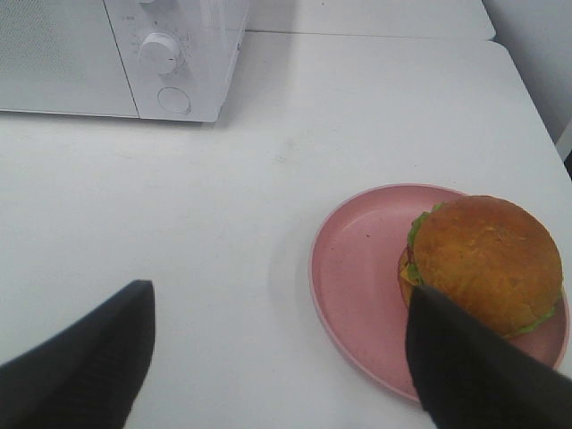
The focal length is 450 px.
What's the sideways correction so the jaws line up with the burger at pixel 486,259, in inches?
right 5.2 inches
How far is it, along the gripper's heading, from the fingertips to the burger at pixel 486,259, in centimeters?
15.0 centimeters
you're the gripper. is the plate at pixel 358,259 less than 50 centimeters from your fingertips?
yes
